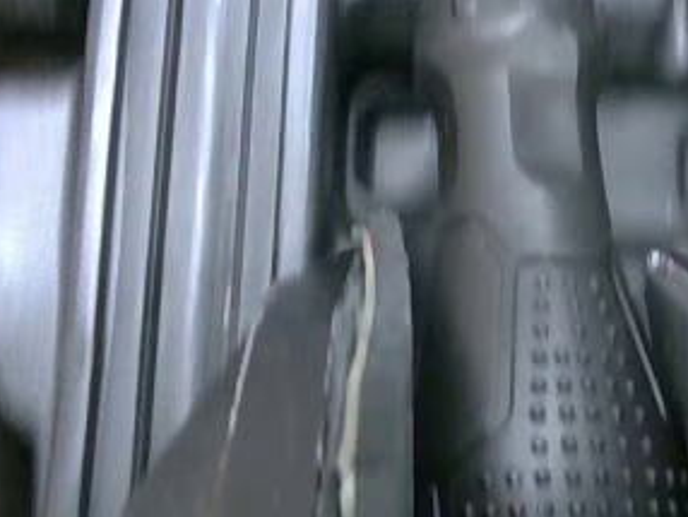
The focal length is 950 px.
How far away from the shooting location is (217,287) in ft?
0.35

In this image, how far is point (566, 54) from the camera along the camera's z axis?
8.6 cm

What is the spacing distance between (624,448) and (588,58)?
3.8 centimetres

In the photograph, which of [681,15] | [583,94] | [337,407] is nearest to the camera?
[337,407]

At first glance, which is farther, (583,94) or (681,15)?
(681,15)

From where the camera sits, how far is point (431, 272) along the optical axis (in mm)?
82

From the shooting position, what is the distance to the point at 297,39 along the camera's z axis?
109 mm

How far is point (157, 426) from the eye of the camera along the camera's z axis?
0.10m

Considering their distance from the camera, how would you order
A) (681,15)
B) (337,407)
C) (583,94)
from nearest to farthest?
1. (337,407)
2. (583,94)
3. (681,15)

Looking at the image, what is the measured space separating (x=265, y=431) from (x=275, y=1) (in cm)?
6.3

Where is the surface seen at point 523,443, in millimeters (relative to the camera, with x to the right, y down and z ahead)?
(13, 14, 69)

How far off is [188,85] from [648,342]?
0.06 m

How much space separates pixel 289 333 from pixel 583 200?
29 mm

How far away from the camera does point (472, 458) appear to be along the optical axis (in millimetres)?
70

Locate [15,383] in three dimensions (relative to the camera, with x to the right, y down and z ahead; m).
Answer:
(-0.035, 0.013, 0.107)

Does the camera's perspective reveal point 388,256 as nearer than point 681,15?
Yes

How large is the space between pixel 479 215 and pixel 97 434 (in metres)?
0.05

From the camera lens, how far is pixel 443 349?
0.249 ft

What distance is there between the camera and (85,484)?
10.3cm

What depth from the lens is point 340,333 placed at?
6.9 centimetres

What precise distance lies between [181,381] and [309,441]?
4.5 cm

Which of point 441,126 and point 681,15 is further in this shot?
point 681,15

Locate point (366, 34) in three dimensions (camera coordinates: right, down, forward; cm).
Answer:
(0.3, -2.7, 11.3)
